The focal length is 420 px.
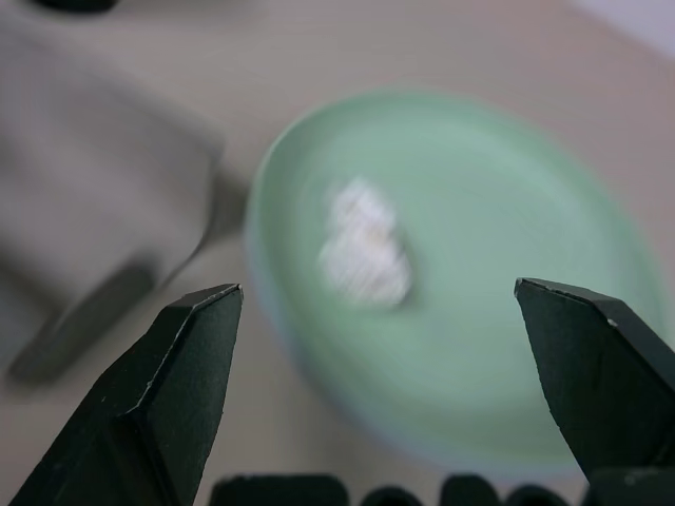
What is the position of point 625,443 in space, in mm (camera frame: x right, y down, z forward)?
(46, 30, 65)

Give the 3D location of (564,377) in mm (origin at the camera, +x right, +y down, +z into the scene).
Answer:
(45, 24, 80)

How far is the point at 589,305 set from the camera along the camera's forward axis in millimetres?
74

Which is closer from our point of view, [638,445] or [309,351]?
[638,445]

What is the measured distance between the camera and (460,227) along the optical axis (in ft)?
0.629

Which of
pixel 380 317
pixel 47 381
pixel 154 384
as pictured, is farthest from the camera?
pixel 380 317

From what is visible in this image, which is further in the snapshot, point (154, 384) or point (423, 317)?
point (423, 317)

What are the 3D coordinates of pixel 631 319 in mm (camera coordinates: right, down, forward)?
(50, 11, 69)

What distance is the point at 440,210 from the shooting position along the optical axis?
19.5cm

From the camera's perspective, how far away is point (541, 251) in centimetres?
19.6

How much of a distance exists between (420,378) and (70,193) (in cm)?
14.6

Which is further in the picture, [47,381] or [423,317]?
[423,317]

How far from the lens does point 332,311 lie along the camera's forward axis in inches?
5.83

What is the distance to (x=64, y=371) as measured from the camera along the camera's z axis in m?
0.119

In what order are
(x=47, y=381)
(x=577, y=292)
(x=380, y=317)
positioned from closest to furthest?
(x=577, y=292) → (x=47, y=381) → (x=380, y=317)

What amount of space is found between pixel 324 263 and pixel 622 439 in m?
0.108

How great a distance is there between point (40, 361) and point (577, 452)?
13.7cm

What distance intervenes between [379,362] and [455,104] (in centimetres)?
14.3

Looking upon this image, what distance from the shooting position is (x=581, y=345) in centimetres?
7.5

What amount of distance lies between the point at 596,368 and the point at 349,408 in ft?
0.245

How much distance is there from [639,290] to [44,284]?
0.786 feet

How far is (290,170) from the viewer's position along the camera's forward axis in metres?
0.164

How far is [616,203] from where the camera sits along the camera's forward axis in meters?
0.206
